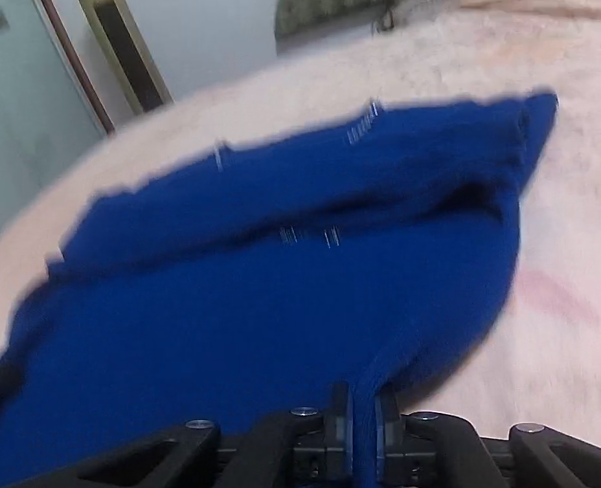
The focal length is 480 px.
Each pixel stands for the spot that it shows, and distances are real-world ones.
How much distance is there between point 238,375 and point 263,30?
61.70 inches

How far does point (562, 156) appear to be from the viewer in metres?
0.260

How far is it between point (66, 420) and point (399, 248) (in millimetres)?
193

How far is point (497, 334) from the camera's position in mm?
174

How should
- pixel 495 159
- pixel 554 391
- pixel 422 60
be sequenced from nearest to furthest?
pixel 554 391 → pixel 495 159 → pixel 422 60

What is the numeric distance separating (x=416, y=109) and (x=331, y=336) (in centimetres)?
27.1

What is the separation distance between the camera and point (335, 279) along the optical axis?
0.740 ft

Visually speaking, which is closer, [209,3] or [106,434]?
[106,434]

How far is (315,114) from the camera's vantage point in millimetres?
521

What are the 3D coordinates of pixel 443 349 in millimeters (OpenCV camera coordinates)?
(50, 37, 161)

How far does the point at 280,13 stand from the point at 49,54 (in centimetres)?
84.2

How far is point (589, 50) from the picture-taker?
15.15 inches

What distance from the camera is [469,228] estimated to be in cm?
22.9

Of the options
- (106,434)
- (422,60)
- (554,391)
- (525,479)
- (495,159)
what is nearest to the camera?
(525,479)

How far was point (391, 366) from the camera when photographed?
0.491 ft

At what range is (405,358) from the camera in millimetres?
154

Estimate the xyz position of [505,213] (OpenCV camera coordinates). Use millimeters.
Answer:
(102, -17, 226)

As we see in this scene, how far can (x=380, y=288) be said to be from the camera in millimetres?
206

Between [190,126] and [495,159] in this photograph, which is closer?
[495,159]

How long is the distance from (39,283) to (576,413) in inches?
16.66

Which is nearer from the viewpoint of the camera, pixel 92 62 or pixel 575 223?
pixel 575 223

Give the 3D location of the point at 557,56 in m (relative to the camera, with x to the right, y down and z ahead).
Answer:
(0.244, -0.190, 0.398)

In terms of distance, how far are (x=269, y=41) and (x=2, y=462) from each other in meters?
1.585
